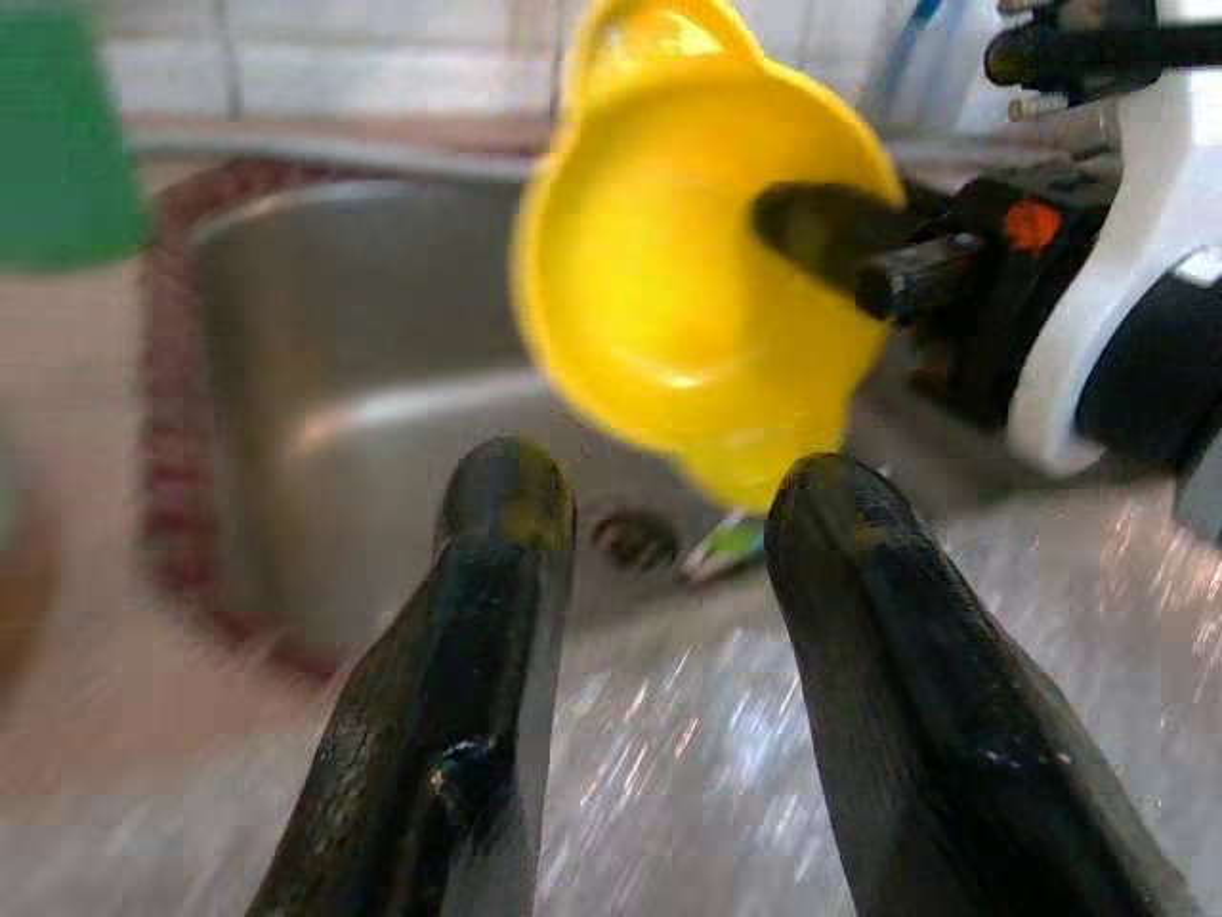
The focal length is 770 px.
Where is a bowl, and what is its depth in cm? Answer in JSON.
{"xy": [667, 287], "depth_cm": 24.4}
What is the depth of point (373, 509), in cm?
41.9
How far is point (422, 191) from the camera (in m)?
0.407
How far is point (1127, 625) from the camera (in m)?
0.168
